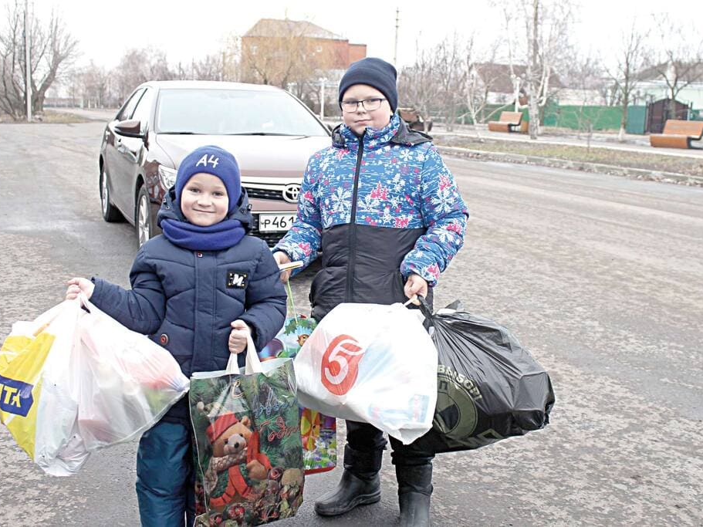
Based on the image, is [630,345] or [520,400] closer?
[520,400]

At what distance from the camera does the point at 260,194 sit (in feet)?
20.8

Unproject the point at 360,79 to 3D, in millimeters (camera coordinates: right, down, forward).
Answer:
(32, -630, 2822)

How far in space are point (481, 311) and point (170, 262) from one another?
389 cm

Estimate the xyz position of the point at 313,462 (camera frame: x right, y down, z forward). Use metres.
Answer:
(-0.13, 0.68, 2.83)

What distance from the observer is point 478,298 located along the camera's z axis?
21.0 ft

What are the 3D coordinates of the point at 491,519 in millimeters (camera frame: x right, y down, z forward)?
(517, 949, 3042)

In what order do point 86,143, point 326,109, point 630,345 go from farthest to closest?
point 326,109
point 86,143
point 630,345

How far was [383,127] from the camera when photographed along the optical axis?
2.84 meters

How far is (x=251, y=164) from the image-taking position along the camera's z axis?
6402mm

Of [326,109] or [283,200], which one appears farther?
[326,109]

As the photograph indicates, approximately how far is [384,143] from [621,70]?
46086 mm

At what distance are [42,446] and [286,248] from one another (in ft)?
3.57

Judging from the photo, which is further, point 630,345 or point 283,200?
point 283,200

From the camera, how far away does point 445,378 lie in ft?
8.52

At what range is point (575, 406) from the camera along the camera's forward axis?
167 inches

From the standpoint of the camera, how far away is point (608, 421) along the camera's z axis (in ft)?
13.3

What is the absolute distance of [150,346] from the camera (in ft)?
7.82

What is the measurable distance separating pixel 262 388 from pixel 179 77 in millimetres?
69067

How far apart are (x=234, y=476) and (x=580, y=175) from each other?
17531 millimetres

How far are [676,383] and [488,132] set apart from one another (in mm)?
39419

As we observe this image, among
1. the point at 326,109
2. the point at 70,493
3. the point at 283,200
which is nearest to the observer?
the point at 70,493

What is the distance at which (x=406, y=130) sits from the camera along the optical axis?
2.88 m
